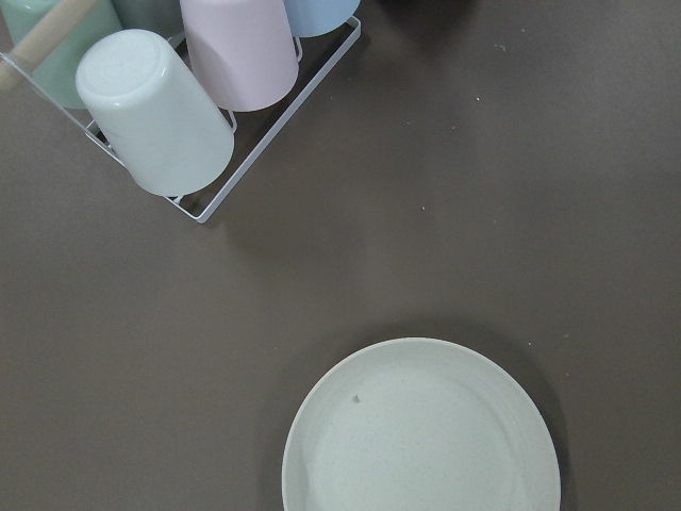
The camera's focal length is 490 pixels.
The distance from the surface at (x=250, y=324) to the surface at (x=54, y=230) is 19.0 cm.
Weighing the surface at (x=171, y=194) against the surface at (x=54, y=230) for camera distance, the nearer is the surface at (x=171, y=194).
The depth of the surface at (x=250, y=324) is 40.6 cm.
The camera sees the surface at (x=113, y=159) at a depth of 43.7 cm.
The estimated distance from the surface at (x=530, y=163) to the surface at (x=171, y=194) is 29.3 cm.
The estimated depth of the surface at (x=544, y=188) from the camera is 41.9 cm.
In this image, the depth of the surface at (x=530, y=163) is roughly 42.4 cm.
